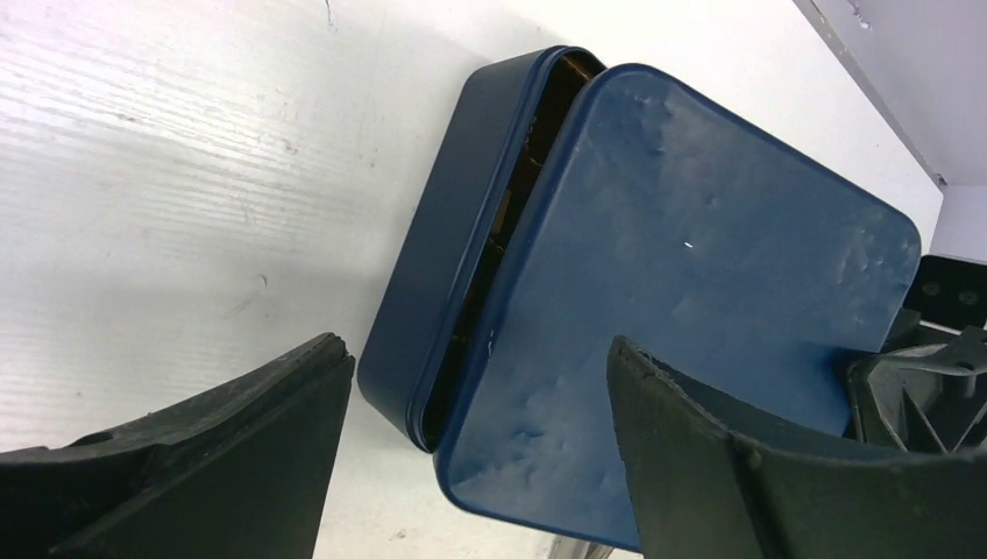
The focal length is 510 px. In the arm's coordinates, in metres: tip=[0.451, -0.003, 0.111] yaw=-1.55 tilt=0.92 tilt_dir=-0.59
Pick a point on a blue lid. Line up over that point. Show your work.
Blue lid: at (697, 245)
Where the gripper would land: (348, 291)
Gap right in the image ≈ 0.103 m
Gap up in the image ≈ 0.025 m
Image right, in the arm's axes = (cos(yaw), sin(yaw)) = (cos(-1.55), sin(-1.55)) = (0.021, -1.000)
Image up, in the arm's axes = (-sin(yaw), cos(yaw)) = (1.000, 0.021)
Move = gap right × image right + gap up × image up = 0.103 × (0.021, -1.000) + 0.025 × (1.000, 0.021) = (0.027, -0.102) m
Target = tip + move = (0.451, -0.003) + (0.027, -0.102) = (0.478, -0.105) m
Length of the move = √(0.027² + (-0.102)²) = 0.106 m
Lined up to begin with (within 0.02 m)? 0.106 ≥ 0.02, so no
